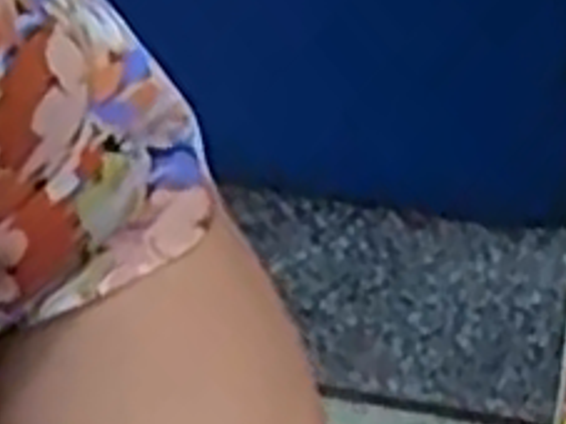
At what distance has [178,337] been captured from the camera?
1.061 ft

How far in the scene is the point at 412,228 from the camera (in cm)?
131.2

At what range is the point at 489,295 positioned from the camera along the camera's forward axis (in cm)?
124.4

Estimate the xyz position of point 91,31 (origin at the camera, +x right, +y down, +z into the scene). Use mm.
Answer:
(-43, -40, 328)

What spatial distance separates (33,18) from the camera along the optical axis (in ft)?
1.00

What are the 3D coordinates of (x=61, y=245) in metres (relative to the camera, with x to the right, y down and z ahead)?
(-0.048, 0.007, 0.319)

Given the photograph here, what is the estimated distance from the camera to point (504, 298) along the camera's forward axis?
48.83 inches

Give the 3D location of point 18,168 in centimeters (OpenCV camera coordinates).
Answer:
(-5.5, -0.9, 31.0)

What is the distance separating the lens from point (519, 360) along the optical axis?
3.913ft

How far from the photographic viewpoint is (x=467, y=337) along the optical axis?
4.016ft

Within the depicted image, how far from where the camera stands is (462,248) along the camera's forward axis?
50.37 inches

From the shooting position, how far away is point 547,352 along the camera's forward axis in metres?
1.19
